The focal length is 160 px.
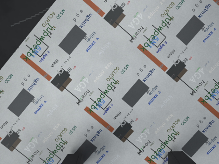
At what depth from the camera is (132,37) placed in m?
0.115

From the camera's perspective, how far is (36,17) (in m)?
0.113

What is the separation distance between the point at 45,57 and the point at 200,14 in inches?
4.56

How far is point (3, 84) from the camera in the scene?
0.382ft

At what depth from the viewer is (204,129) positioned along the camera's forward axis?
0.395 ft

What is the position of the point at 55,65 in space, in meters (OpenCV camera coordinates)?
(-0.040, -0.012, 0.116)

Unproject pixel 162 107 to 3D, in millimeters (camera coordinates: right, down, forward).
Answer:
(40, 19, 119)

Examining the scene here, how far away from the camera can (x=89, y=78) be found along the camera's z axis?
0.117 meters

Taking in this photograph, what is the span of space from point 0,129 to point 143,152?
10.9 centimetres

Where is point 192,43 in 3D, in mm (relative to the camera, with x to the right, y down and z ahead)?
(60, -28, 115)

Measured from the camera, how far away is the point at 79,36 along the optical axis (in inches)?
4.50

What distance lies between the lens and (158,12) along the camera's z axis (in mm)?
113

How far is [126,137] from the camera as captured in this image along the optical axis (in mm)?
120

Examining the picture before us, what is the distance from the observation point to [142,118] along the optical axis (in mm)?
119
